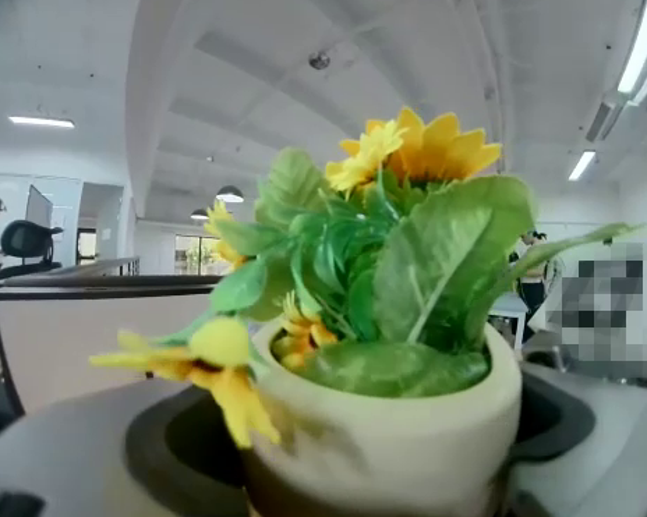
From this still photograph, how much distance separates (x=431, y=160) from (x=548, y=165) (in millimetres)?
5866

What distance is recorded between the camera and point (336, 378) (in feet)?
0.237

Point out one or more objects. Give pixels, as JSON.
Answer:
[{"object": "potted plant", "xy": [385, 411]}, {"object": "ceiling strip light", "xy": [646, 42]}]

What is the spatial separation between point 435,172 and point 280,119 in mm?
4292

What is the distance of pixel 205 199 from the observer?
5933 millimetres

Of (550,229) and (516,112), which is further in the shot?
(550,229)

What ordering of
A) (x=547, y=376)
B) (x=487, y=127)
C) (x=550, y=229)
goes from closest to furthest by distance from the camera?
(x=547, y=376), (x=487, y=127), (x=550, y=229)

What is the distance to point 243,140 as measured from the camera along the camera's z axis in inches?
157.82

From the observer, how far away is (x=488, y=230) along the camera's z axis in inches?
2.63

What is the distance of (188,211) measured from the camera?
575.6 cm

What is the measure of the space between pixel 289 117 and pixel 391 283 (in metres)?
4.267

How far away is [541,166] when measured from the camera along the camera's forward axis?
291.0 cm

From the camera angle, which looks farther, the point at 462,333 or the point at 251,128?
the point at 251,128

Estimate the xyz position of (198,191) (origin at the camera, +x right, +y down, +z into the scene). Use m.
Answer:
(-3.655, -1.900, 5.777)

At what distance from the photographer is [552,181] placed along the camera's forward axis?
2.874 meters

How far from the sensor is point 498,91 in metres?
1.677

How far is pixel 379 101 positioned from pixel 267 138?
91.64 inches

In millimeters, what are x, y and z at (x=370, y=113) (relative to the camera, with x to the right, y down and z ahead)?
(705, -2541, 3185)
